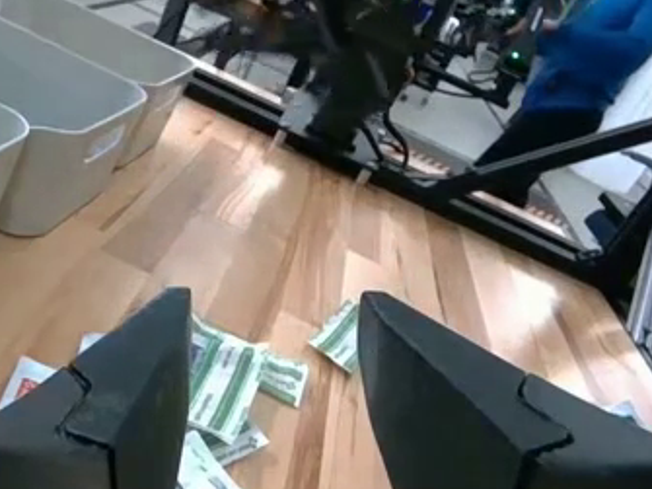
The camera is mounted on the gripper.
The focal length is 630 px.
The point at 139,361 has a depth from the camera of 7.5 cm.
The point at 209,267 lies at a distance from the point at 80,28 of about 28.9 cm.
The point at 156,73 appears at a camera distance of 56.2 cm.
